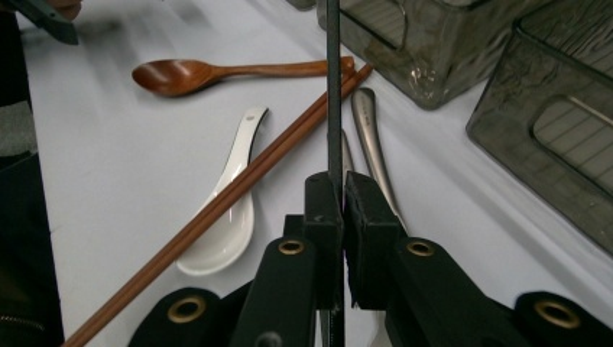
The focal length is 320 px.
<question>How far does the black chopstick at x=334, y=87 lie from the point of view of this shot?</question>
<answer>11.7 cm</answer>
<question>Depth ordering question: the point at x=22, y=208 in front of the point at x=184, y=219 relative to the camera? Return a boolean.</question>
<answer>false</answer>
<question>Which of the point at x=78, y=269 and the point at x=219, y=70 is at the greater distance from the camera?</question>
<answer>the point at x=219, y=70</answer>
